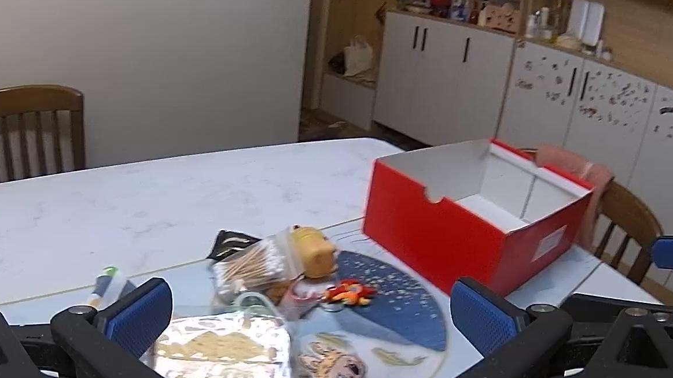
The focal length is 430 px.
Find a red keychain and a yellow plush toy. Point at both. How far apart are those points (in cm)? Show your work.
Red keychain: pixel (349, 292), depth ≈ 45.1 cm
Yellow plush toy: pixel (314, 253), depth ≈ 46.2 cm
Difference in the image plane ≈ 5.5 cm
Depth difference = 46.2 − 45.1 = 1.1 cm
Total distance = √(difference in the image plane² + depth difference²) = √(5.5² + 1.1²) = 5.6 cm
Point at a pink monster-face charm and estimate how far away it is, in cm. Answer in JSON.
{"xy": [333, 371], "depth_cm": 32.7}
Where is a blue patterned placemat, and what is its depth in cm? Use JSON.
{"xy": [404, 314], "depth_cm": 44.3}
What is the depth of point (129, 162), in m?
1.360
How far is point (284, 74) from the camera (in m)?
1.605
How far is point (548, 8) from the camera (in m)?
2.055
